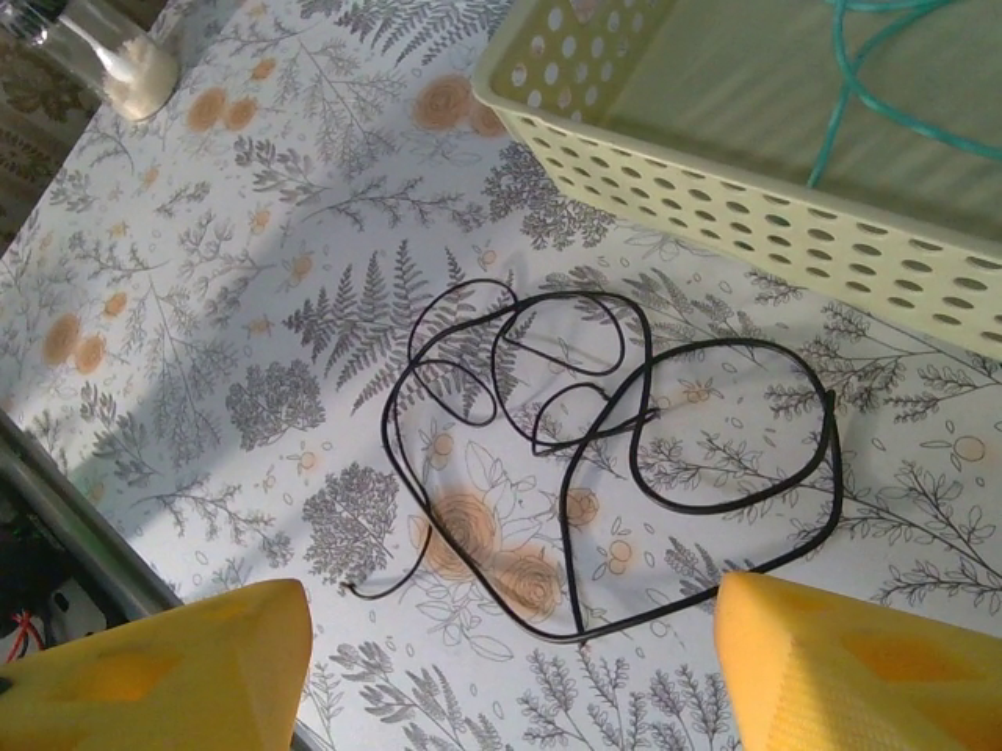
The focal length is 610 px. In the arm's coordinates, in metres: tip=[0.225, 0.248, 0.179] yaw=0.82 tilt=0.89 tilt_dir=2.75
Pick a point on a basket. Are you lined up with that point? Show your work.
Basket: at (674, 116)
Spot straight below the gripper: (676, 610)
Error right in the image: about 0.026 m
Error up in the image: about 0.224 m
Image right, in the arm's axes = (cos(yaw), sin(yaw)) = (cos(0.82), sin(0.82)) = (0.682, 0.731)
Image up, in the arm's axes = (-sin(yaw), cos(yaw)) = (-0.731, 0.682)
Move = error right * image right + error up * image up = 0.026 * (0.682, 0.731) + 0.224 * (-0.731, 0.682) = (-0.146, 0.172) m
Goal = tip + move = (0.225, 0.248) + (-0.146, 0.172) = (0.079, 0.420) m
Length of the move = sqrt((-0.146)^2 + 0.172^2) = 0.226 m
Lined up (within 0.02 m)? 0.226 >= 0.02, so no
